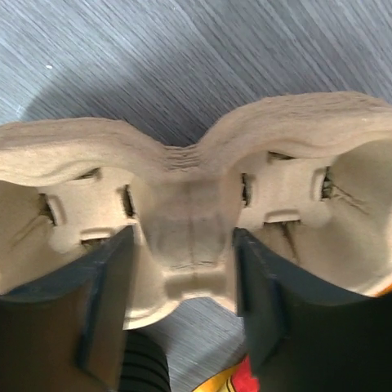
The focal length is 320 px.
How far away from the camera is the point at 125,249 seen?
118 mm

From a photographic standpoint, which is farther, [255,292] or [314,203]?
[314,203]

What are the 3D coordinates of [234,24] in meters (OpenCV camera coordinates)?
(0.019, -0.086, 0.160)

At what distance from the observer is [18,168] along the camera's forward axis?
116 mm

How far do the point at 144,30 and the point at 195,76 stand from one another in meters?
0.034

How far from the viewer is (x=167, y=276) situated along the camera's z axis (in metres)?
0.150

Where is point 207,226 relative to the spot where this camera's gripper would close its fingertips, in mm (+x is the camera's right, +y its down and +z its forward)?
(11, -5, -14)

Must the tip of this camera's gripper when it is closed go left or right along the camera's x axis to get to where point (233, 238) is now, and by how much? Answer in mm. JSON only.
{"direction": "right", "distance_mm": 22}

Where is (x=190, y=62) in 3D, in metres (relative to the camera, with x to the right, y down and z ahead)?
(-0.003, -0.070, 0.167)

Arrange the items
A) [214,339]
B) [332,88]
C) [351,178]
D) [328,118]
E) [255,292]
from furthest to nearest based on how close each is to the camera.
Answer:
[214,339], [332,88], [351,178], [328,118], [255,292]

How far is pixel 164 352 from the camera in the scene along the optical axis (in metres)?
0.287

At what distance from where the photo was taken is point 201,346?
11.30 inches

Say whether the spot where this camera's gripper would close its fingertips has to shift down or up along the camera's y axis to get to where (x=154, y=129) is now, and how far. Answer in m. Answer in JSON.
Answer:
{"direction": "up", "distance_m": 0.056}

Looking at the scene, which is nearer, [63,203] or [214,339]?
[63,203]

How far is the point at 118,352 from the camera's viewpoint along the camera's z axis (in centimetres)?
10.8

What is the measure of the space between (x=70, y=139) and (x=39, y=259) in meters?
0.079

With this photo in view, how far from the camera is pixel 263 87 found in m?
0.176

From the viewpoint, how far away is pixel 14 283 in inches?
5.76

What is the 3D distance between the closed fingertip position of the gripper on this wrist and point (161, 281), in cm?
2.6

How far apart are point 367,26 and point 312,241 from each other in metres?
0.115

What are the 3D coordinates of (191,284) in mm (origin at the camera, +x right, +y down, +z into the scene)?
(-2, 42, 150)

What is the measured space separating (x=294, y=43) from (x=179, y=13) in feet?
0.201

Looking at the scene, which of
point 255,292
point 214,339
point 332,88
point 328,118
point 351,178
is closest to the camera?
point 255,292

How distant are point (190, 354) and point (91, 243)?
174mm

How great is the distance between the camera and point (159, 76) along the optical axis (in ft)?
0.556

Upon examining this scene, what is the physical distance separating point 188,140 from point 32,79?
9.0 centimetres

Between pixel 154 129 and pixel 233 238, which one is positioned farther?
pixel 154 129
